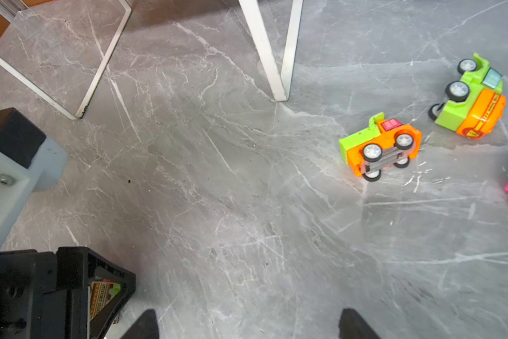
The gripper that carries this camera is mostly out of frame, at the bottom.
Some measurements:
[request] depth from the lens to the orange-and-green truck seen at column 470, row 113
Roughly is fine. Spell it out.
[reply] Eighteen centimetres
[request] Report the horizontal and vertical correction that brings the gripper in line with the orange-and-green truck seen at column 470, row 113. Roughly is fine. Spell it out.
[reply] Fifteen centimetres right, four centimetres up
